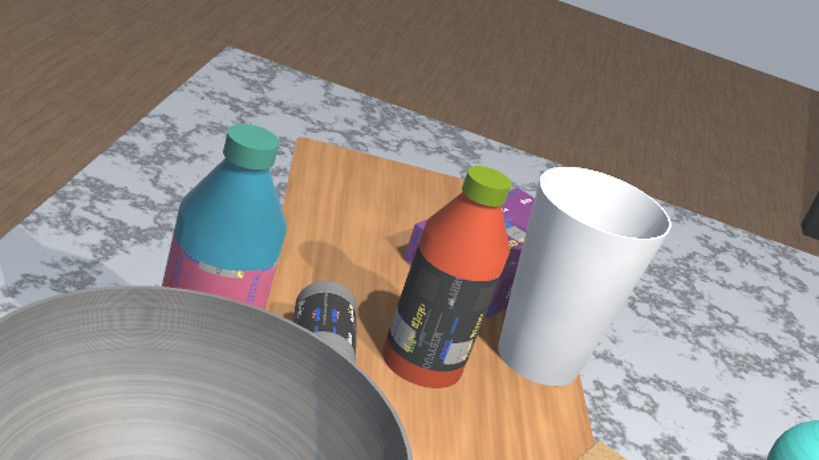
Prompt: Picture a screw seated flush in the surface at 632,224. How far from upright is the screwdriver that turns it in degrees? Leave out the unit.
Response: 84

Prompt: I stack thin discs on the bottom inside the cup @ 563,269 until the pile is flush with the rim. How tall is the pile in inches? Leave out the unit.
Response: 5.2

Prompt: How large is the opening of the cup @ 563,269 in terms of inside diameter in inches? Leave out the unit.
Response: 3.7

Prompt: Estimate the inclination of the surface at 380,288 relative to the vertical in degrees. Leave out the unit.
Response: 90

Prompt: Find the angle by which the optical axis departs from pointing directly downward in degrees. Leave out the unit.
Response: 62

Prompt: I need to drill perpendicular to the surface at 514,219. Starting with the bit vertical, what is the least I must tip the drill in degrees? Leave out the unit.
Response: 0

